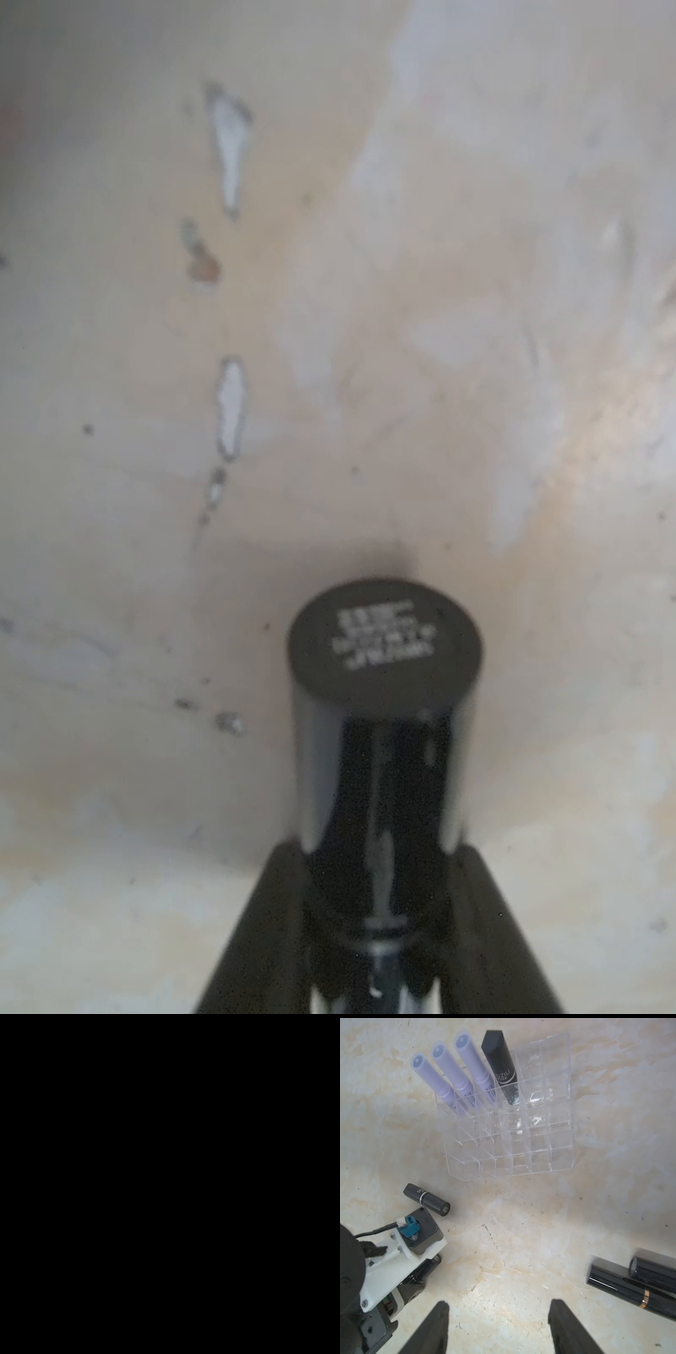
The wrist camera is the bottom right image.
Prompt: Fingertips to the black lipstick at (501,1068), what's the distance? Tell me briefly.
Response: 182 mm in a straight line.

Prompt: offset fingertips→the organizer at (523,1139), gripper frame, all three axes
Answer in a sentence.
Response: 29 mm right, 42 mm up and 181 mm forward to get there.

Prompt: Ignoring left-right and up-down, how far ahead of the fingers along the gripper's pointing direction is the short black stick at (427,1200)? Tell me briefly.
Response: That'd be 166 mm.

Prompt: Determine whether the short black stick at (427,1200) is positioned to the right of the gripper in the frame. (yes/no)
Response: No.

